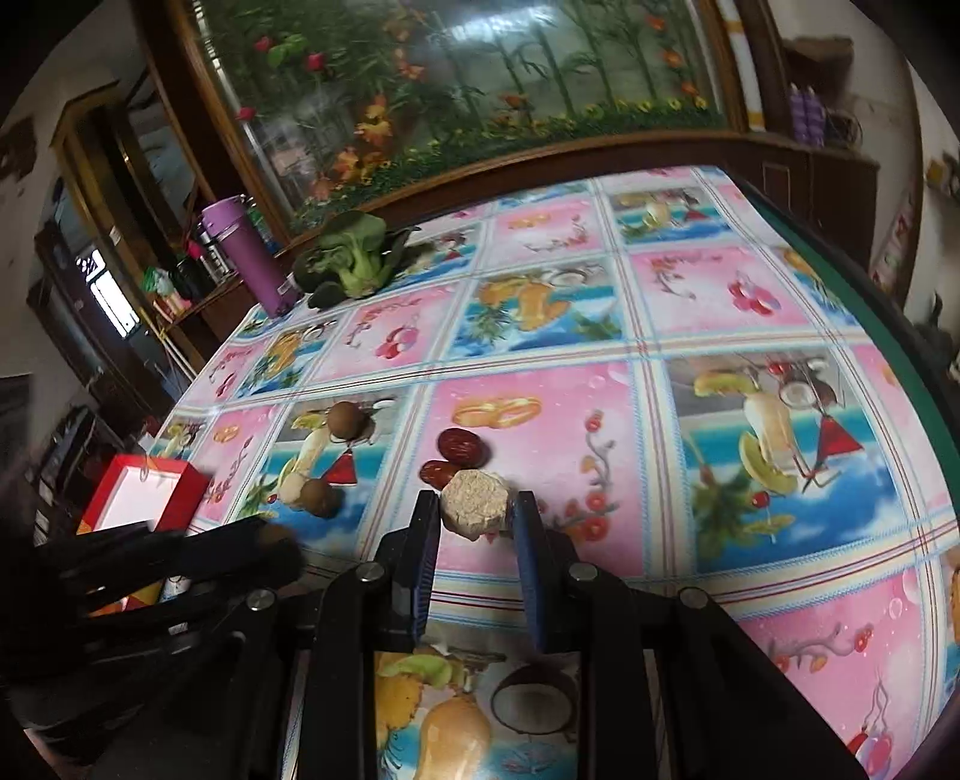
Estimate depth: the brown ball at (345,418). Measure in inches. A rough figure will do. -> about 9 inches
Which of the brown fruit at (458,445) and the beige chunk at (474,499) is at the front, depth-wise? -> the beige chunk
